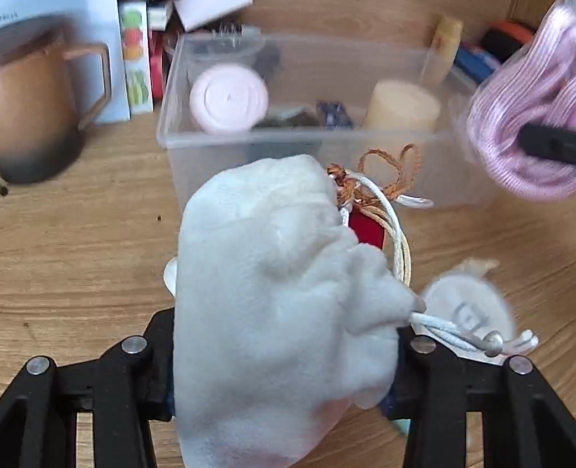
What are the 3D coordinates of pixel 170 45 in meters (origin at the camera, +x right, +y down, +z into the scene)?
(-0.111, -0.176, 0.273)

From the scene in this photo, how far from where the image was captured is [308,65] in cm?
28.9

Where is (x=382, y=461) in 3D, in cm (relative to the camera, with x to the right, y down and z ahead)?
(4.6, 11.4, 13.7)

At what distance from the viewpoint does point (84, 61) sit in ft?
0.69

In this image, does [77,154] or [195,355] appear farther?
[77,154]

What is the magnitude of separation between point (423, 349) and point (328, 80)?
0.948 feet

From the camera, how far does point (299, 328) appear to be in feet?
0.22

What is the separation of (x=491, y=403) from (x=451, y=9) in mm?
514

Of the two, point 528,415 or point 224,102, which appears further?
point 224,102

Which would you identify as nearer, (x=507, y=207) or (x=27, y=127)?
(x=27, y=127)

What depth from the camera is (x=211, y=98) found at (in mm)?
232

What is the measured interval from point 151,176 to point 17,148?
0.11 meters

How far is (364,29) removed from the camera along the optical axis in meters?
0.38

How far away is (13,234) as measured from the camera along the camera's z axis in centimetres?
18.4

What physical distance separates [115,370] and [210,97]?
0.693 ft

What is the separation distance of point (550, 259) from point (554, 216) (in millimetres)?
70

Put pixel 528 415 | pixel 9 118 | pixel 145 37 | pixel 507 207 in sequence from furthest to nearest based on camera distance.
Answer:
pixel 507 207 > pixel 145 37 > pixel 9 118 > pixel 528 415

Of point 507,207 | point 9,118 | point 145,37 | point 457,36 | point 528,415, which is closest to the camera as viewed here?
point 528,415

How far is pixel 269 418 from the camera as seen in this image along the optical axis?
0.07 meters

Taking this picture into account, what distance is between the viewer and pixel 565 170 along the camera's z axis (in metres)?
0.14

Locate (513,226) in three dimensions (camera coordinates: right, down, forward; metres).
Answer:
(0.200, -0.001, 0.255)

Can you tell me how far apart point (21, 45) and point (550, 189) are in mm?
327

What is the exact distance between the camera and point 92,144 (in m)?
0.25
